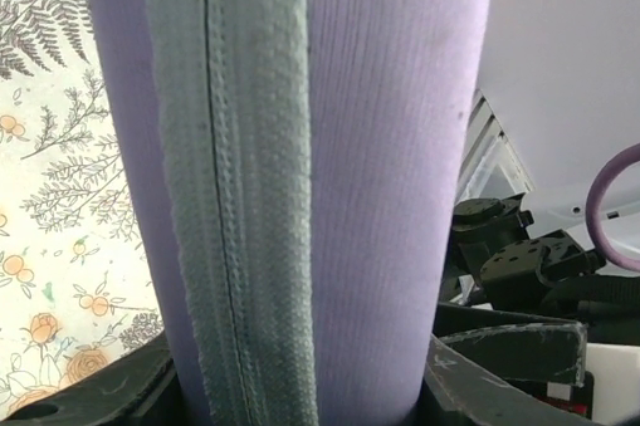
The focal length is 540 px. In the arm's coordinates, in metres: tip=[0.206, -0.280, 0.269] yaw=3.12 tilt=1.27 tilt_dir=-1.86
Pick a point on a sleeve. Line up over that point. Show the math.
Sleeve: at (376, 187)
Going straight down, the gripper lands at: (37, 363)
Error right in the picture ≈ -0.048 m (measured parallel to the ground, though from here the point appears right of the landing spot)
Error up in the picture ≈ 0.001 m
Picture right, in the arm's axes = (cos(yaw), sin(yaw)) = (cos(3.12), sin(3.12)) = (-1.000, 0.022)
Picture up, in the arm's axes = (-sin(yaw), cos(yaw)) = (-0.022, -1.000)
Move = error right * picture right + error up * picture up = -0.048 * (-1.000, 0.022) + 0.001 * (-0.022, -1.000) = (0.048, -0.002) m
Goal = tip + move = (0.206, -0.280) + (0.048, -0.002) = (0.254, -0.282) m
Length of the move = sqrt(0.048^2 + (-0.002)^2) = 0.048 m
Lined up before the move (within 0.02 m)? 0.048 >= 0.02, so no
